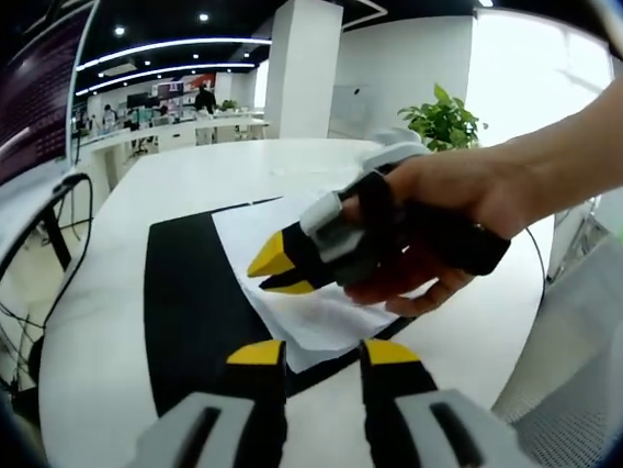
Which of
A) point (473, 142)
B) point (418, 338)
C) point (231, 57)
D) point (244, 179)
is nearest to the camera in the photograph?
point (418, 338)

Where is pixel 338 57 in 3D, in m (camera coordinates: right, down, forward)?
(0.432, -3.147, 3.226)

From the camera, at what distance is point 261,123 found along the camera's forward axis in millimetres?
2310

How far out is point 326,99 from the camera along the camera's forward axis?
2.75 meters

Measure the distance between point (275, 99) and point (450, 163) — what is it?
3.05 metres

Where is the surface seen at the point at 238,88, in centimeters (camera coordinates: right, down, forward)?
(-228.2, -441.8, 579.1)

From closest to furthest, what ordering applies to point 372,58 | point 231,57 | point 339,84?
point 372,58 < point 339,84 < point 231,57

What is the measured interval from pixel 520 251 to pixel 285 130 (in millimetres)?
2836

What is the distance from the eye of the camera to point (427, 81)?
2128 millimetres

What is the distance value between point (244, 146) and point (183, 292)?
0.81 m

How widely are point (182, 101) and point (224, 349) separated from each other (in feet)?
17.24

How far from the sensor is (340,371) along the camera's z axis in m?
0.16

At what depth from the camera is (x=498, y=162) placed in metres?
0.10

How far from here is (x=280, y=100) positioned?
8.228 feet

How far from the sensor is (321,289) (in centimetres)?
23.1

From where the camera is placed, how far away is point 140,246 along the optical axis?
268 millimetres

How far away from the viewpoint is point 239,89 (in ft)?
19.24

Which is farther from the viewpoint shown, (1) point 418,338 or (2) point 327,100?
(2) point 327,100

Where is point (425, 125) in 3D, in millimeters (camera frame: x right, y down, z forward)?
(466, -453, 801)

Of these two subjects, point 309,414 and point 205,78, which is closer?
point 309,414

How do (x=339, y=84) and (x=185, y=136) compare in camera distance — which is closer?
(x=185, y=136)

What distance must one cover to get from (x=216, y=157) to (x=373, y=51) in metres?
3.44

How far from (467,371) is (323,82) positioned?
3.24m
